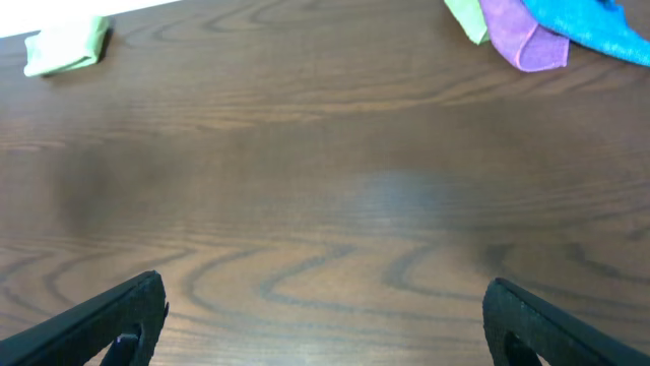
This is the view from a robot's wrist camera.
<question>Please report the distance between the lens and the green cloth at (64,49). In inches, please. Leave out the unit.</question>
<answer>24.7</answer>
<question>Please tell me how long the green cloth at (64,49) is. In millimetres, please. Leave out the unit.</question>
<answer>155</answer>
